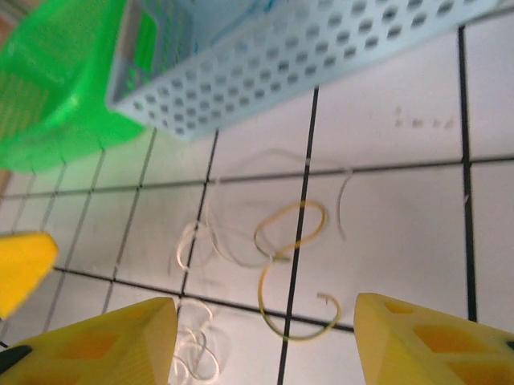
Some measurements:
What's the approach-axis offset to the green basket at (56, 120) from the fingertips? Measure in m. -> 0.221 meters.
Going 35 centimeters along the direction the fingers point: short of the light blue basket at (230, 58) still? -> Nope.
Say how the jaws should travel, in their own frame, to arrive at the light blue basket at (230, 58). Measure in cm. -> Left: 2.0 centimeters, up: 6.0 centimeters, forward: 16.8 centimeters.
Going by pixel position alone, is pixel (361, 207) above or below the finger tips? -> Above.
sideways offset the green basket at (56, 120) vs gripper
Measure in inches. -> Left: 7.4 inches.
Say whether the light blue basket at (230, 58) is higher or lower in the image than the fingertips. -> Higher.
